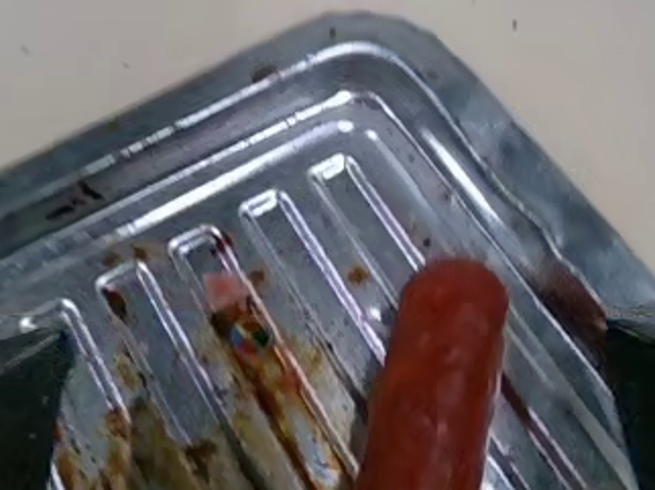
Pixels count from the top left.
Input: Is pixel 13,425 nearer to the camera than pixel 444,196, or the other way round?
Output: pixel 13,425
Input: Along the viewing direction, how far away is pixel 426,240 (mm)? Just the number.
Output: 134
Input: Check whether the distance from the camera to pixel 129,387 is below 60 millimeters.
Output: nope
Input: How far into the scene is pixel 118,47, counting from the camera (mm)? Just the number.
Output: 155
